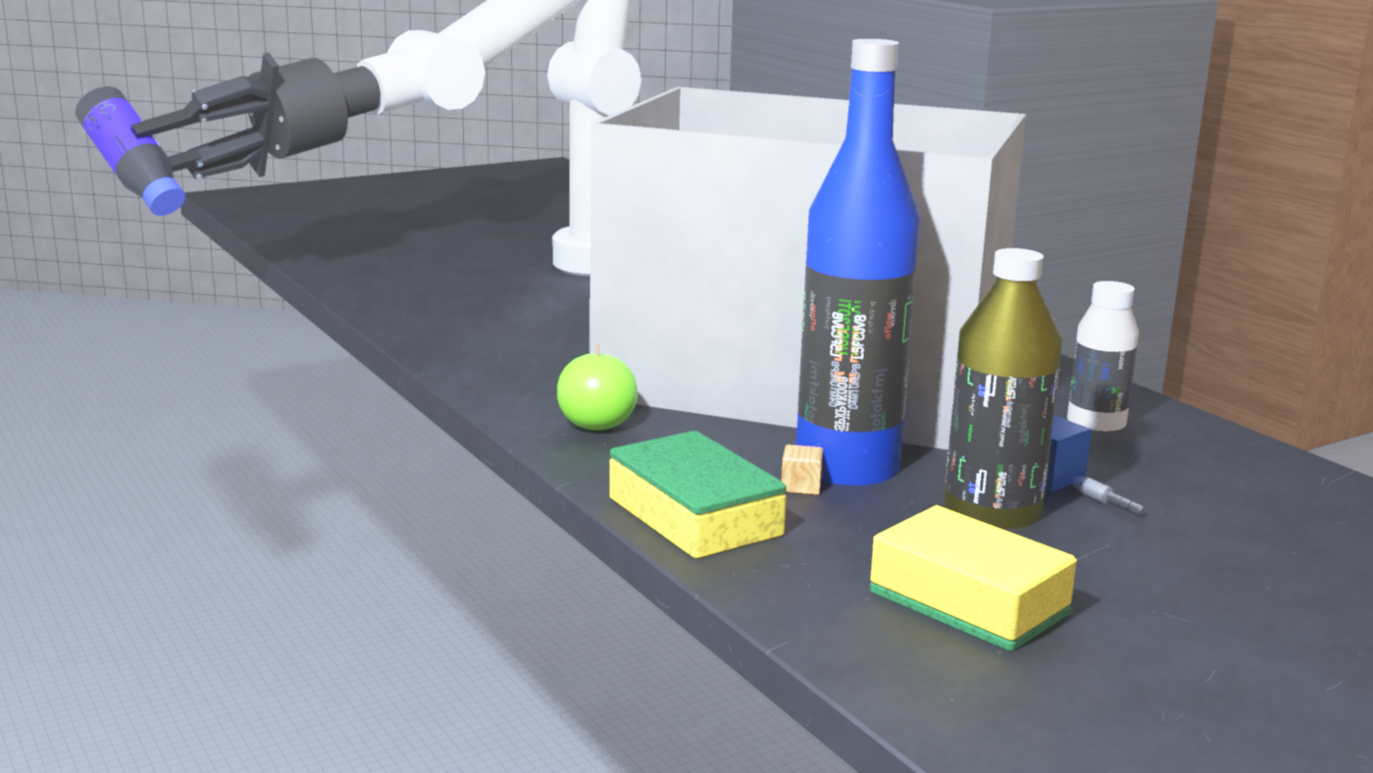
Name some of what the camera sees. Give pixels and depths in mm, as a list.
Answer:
- plug [1104,493]: 1029 mm
- sponge [697,492]: 943 mm

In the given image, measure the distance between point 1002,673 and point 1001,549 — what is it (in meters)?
0.085

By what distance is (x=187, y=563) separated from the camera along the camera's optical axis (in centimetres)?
240.7

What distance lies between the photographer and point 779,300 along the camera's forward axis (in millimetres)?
1123

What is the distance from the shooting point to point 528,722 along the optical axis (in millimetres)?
2001

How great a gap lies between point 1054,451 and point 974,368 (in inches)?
4.60

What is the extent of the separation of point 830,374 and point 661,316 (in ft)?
0.596

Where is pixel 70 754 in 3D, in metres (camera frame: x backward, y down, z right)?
(-1.905, 0.469, -0.785)

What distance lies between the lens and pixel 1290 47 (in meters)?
2.813

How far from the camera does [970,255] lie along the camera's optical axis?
41.93 inches

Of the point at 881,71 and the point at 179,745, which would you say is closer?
the point at 881,71

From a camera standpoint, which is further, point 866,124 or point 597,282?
point 597,282

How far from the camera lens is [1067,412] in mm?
1198

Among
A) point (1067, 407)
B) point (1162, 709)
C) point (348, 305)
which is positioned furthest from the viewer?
point (348, 305)

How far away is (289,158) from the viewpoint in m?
3.552

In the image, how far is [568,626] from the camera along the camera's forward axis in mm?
2248

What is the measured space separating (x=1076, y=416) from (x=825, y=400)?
0.813ft

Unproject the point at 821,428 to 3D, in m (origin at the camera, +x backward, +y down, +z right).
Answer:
(-1.045, 0.029, 0.094)
